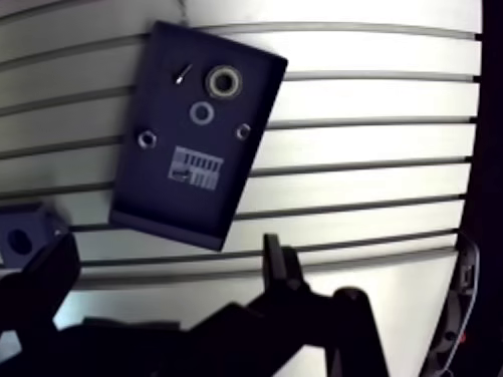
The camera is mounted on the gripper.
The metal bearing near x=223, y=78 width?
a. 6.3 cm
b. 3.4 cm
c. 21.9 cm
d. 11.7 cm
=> b.
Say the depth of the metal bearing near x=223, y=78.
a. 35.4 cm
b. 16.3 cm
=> a.
